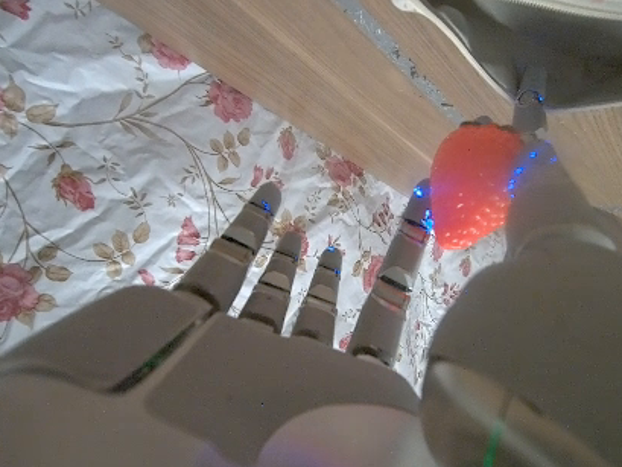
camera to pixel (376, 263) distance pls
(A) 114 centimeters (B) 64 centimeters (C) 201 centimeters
(B) 64 centimeters
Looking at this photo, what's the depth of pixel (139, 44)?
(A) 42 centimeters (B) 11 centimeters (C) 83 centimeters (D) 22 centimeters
(A) 42 centimeters
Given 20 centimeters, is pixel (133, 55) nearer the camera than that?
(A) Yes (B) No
(B) No
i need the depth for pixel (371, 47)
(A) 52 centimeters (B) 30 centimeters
(B) 30 centimeters
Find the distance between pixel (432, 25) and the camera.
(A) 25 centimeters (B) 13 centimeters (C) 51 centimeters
(A) 25 centimeters
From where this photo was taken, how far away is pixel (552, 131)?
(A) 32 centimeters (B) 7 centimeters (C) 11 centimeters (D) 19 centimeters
(A) 32 centimeters
